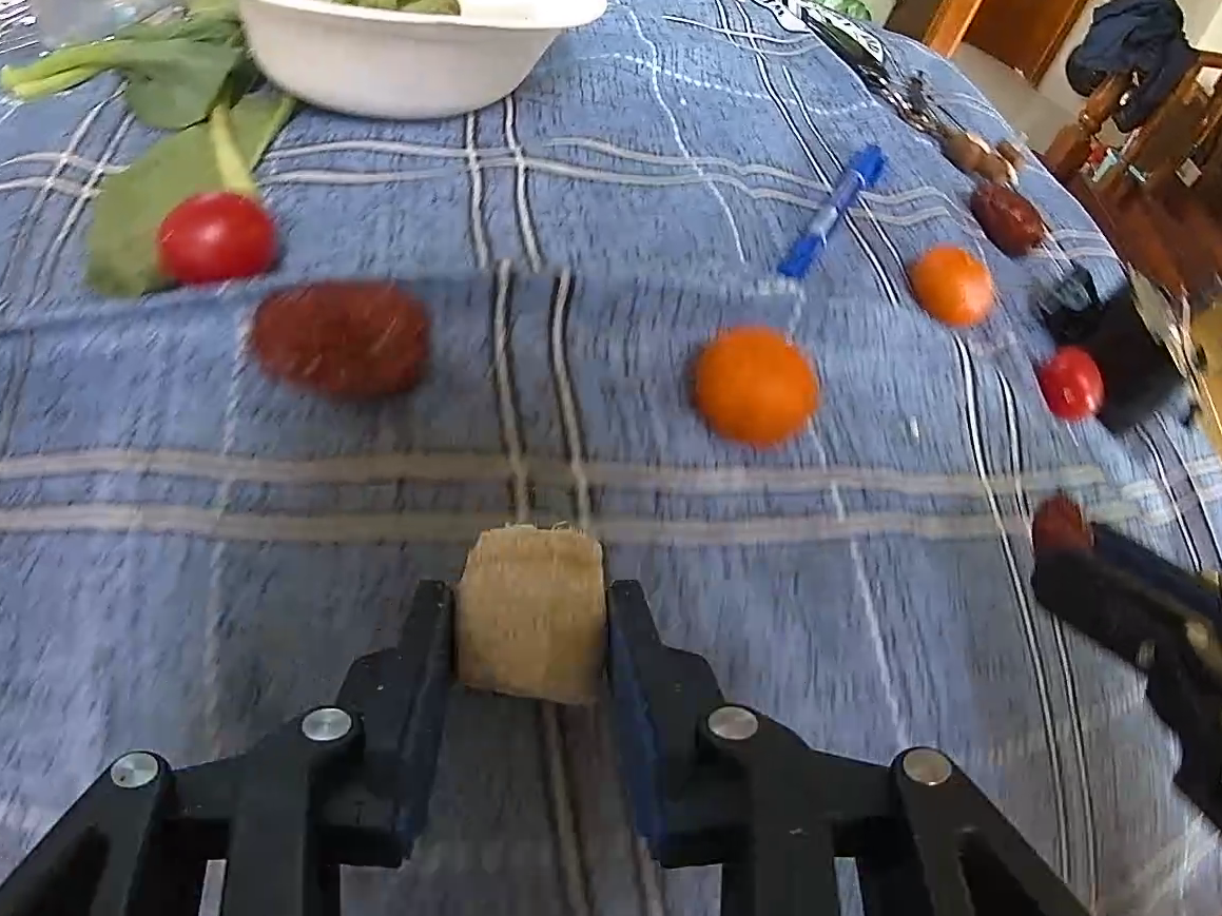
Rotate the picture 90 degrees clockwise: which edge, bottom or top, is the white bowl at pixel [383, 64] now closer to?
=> Top.
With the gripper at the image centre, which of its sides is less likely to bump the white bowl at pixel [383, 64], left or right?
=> Right.
